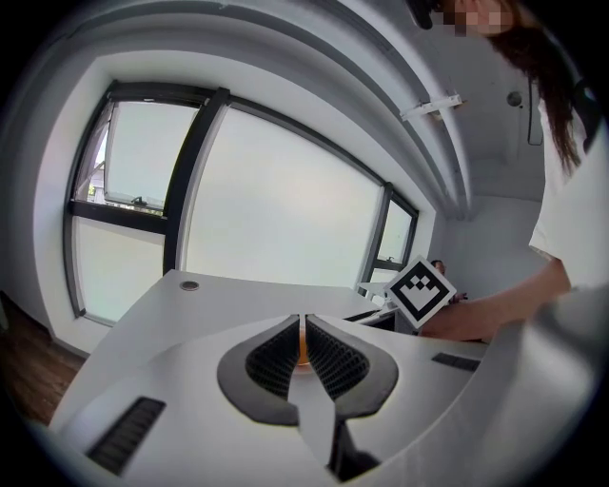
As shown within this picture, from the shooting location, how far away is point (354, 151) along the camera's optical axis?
3.388ft

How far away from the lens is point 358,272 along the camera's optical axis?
1458mm

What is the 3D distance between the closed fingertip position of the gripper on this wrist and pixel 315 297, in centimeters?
51.2

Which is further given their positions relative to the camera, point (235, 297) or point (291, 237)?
point (291, 237)

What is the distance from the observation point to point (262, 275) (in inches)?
39.20

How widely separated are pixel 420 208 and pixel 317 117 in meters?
1.827

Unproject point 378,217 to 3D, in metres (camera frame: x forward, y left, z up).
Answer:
(1.398, -0.764, 0.276)

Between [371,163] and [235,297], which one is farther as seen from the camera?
[371,163]

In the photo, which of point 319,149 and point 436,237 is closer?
point 319,149

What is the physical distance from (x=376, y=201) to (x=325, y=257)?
0.830 m

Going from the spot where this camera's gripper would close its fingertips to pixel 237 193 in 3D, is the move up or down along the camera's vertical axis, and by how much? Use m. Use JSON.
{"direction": "up", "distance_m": 0.370}

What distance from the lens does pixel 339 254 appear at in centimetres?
128.8

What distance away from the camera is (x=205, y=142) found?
24.36 inches

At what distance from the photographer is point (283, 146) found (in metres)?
0.892

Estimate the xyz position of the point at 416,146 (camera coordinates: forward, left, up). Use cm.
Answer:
(93.3, -97.5, 85.2)

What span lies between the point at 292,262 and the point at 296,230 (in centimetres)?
25.0

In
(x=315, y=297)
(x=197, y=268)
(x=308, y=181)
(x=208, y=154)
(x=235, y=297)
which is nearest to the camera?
(x=235, y=297)

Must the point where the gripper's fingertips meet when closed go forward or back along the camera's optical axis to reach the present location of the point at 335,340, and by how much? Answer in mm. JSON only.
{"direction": "back", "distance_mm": 42}

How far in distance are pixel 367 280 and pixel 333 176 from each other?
42.07 inches

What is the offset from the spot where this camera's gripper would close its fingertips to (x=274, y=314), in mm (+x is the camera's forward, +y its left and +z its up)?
(287, 99, -157)

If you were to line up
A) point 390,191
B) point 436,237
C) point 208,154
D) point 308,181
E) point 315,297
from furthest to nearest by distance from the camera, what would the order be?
point 436,237 → point 390,191 → point 308,181 → point 208,154 → point 315,297

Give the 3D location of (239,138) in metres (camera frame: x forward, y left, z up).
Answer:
(0.758, 0.425, 0.681)

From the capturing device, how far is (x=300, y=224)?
3.483 feet

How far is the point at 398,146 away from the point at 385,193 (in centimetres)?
50.3

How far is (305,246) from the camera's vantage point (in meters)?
1.118

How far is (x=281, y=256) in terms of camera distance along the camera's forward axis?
3.408 feet

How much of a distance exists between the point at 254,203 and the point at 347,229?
0.832 metres
